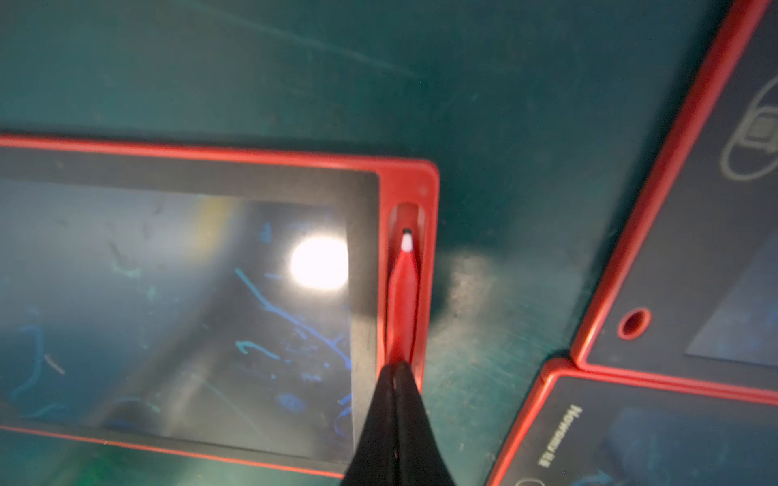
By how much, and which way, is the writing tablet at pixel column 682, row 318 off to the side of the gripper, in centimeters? right by 8.4 centimeters
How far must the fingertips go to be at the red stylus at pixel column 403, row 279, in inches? 1.6 inches
